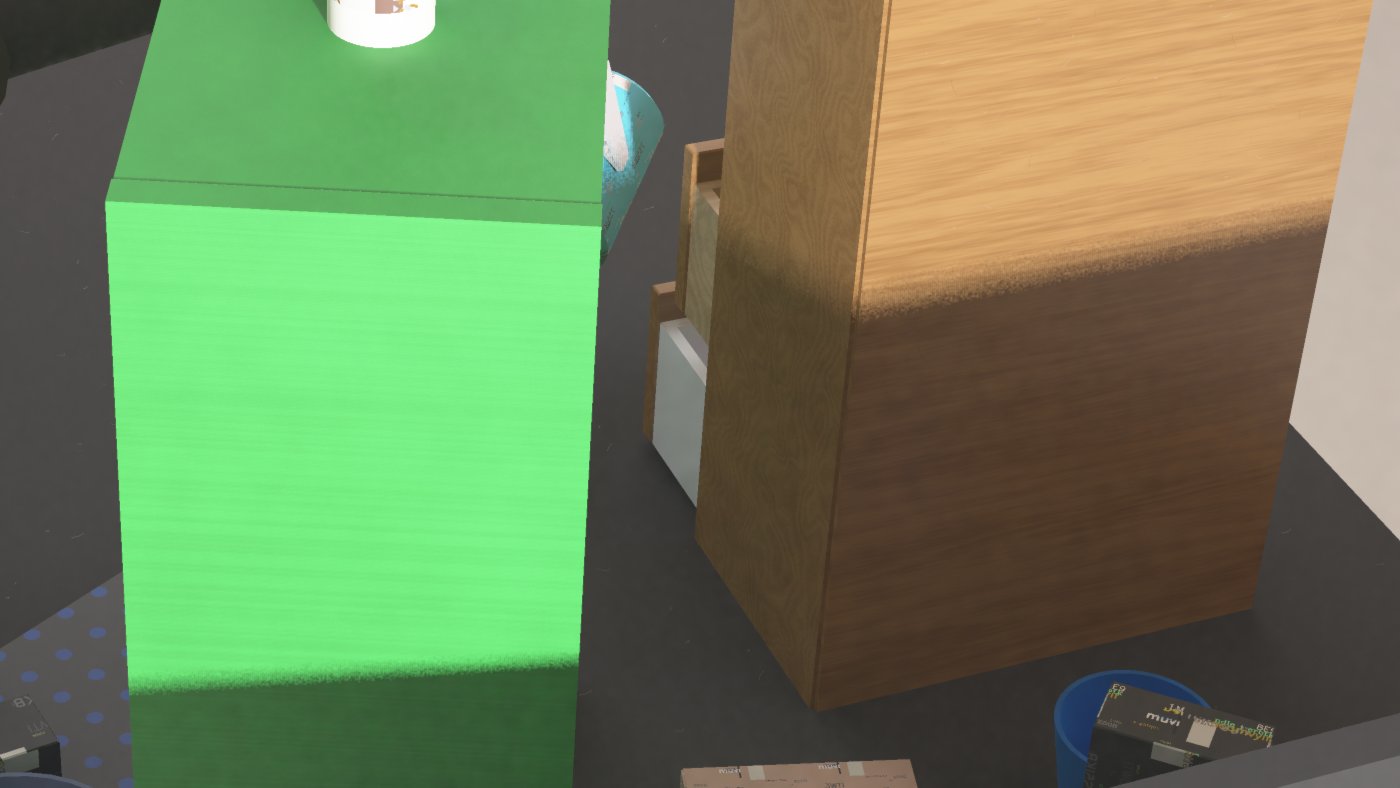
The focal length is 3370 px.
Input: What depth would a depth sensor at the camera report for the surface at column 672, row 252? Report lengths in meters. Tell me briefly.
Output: It's about 2.34 m away.
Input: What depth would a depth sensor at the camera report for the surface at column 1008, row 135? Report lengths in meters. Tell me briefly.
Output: It's about 1.76 m away.
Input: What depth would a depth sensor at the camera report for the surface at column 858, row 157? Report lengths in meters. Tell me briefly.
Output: It's about 1.75 m away.
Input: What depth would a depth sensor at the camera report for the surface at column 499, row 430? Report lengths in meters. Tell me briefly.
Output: It's about 1.28 m away.
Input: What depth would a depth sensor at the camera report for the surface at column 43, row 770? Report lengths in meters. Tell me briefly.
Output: It's about 1.84 m away.
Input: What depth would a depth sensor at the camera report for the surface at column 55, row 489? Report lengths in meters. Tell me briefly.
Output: It's about 2.08 m away.
